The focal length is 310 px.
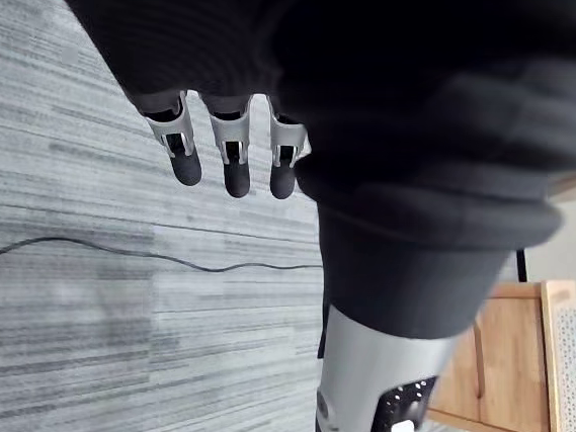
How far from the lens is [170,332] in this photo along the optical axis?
21.78 inches

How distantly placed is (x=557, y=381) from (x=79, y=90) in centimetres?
117.9

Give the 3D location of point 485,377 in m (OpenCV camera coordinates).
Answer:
(0.550, 0.451, 0.811)

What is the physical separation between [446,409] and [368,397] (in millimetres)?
1056

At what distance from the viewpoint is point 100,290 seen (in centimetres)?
49.6

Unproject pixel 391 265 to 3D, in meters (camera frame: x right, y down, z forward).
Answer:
(0.023, 0.011, 0.066)

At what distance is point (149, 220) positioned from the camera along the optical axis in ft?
1.834

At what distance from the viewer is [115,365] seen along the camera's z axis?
1.613 ft

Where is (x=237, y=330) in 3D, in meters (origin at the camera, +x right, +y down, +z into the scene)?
(-0.109, 0.247, 0.644)

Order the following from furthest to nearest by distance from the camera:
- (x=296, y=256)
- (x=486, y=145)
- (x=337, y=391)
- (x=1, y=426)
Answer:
1. (x=296, y=256)
2. (x=1, y=426)
3. (x=337, y=391)
4. (x=486, y=145)

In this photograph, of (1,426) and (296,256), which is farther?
(296,256)

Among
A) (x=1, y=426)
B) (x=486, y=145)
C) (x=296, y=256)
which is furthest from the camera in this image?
(x=296, y=256)

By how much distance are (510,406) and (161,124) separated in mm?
1041

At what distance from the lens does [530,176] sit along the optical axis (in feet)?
0.195

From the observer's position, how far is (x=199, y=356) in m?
0.582

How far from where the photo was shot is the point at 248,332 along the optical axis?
66.1 centimetres

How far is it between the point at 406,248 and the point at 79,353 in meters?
0.567

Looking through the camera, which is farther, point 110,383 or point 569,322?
point 569,322

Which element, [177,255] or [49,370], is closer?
[49,370]

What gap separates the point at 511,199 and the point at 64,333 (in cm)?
58.0

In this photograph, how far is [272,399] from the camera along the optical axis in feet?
2.206

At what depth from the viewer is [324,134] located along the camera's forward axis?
69 mm
